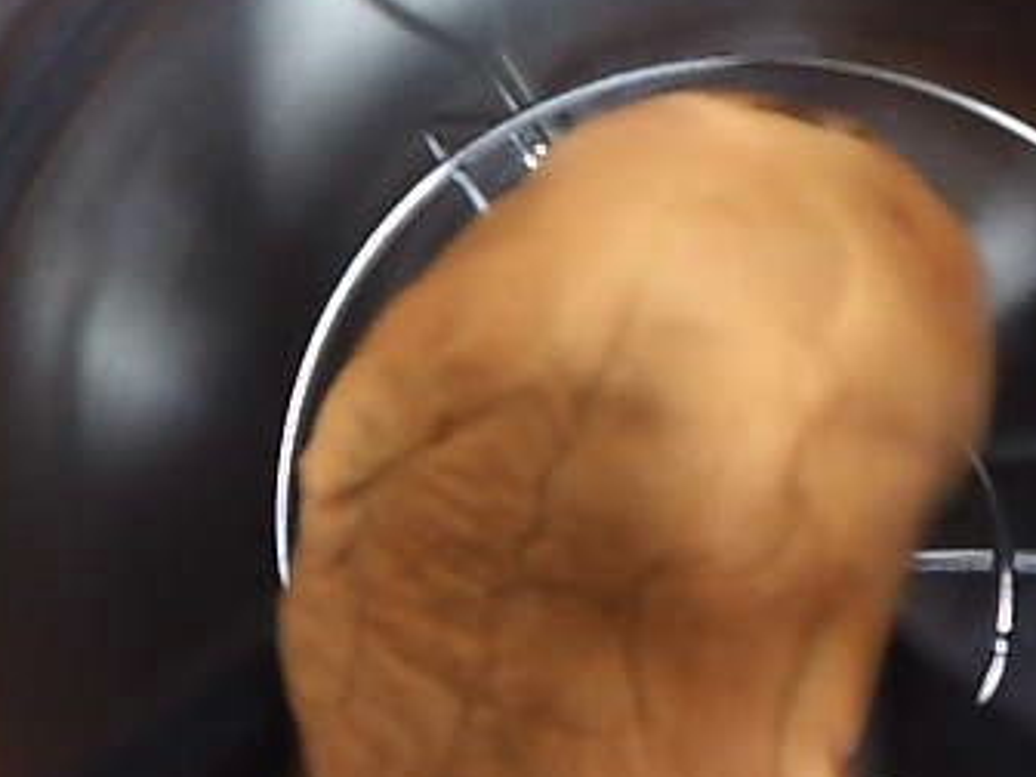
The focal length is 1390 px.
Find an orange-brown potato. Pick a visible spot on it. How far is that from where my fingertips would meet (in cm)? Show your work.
Where the fingertips would meet: at (587, 680), depth ≈ 12.3 cm
Orange-brown potato: at (615, 602), depth ≈ 9.7 cm
Ahead = object depth - fingertip depth = 9.7 - 12.3 = -2.6 cm
Right of the fingertips ≈ 0.2 cm
Down from the fingertips ≈ -1.2 cm
Straight-line distance = √(ahead² + right² + down²) = √((-2.6)² + 0.2² + (-1.2)²) = 2.9 cm
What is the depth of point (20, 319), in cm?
15.1
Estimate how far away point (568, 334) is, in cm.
9.9
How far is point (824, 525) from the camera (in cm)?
9.8
